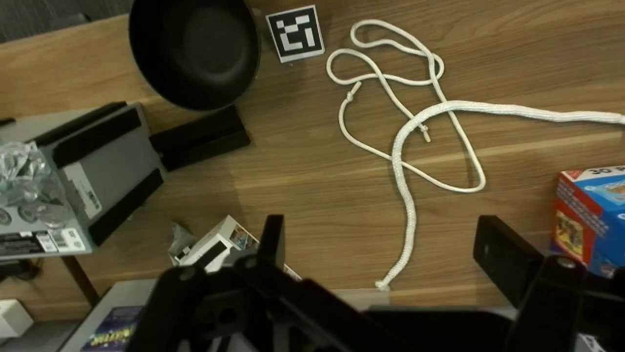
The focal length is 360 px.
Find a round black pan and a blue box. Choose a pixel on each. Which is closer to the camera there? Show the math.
Round black pan: at (196, 53), depth ≈ 52.9 cm
Blue box: at (593, 220), depth ≈ 47.7 cm
Comparison: 47.7 < 52.9
Closer: blue box
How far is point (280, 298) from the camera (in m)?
0.09
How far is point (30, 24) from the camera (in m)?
1.29
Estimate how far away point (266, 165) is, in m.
0.60
